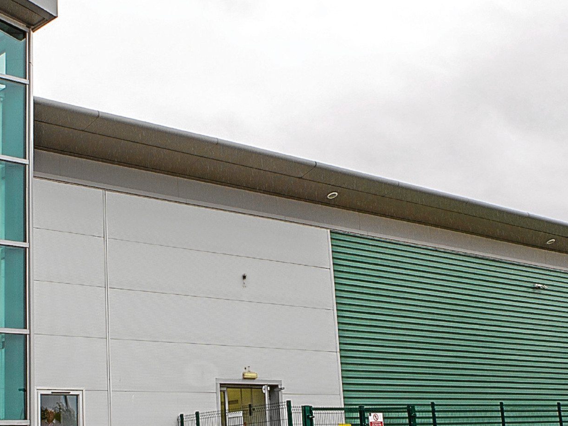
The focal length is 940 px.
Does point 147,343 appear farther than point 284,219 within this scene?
No

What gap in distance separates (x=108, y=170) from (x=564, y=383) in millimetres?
16479

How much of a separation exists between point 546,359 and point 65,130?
17125 millimetres

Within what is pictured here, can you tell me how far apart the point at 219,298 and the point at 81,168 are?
4.36 metres

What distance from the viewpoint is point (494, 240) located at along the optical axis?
28.5 meters

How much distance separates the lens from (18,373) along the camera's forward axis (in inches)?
401

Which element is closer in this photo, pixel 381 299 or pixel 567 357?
pixel 381 299

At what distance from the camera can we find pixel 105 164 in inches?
754

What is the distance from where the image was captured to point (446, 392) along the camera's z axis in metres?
25.3

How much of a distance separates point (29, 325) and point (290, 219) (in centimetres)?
1288

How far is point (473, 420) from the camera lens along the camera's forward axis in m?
25.4

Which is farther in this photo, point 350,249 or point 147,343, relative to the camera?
point 350,249

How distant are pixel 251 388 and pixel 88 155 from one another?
6.53m

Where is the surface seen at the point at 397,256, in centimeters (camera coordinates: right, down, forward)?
(299, 116, 2544)

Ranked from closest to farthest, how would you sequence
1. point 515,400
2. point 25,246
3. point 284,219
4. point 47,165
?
point 25,246 < point 47,165 < point 284,219 < point 515,400

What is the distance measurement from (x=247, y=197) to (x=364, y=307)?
451 cm

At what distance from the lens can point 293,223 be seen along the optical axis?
22802 millimetres

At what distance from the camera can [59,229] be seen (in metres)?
18.1

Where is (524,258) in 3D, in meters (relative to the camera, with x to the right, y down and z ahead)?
(7.23, 1.39, 29.25)

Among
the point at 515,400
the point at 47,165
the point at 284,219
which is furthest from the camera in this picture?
the point at 515,400

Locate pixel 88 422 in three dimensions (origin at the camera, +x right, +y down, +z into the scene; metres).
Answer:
(-3.72, 4.00, 17.54)

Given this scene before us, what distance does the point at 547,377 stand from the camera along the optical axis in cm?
2838

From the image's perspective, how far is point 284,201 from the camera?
74.8 ft
